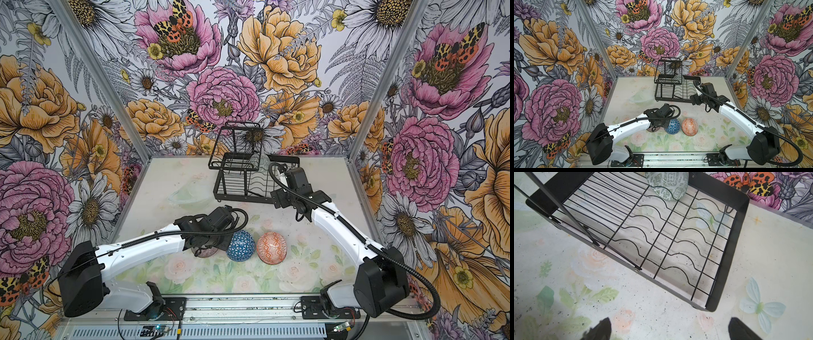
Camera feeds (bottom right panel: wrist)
Input: For alignment with the grey-green bowl at pixel column 666, row 173, how should the TCP move across and up or down in its own frame?
Output: Left by 5 mm / up by 124 mm
Input: How far must you still advance to be level with the dish rack at pixel column 732, row 252?
Output: About 163 mm
Input: Distance the end effector must still advance to come level with the grey-green bowl at pixel column 666, row 173?
Output: About 336 mm
Input: How far to the side of the end effector does the dish rack at pixel column 732, row 252 lie?
Output: Right by 131 mm
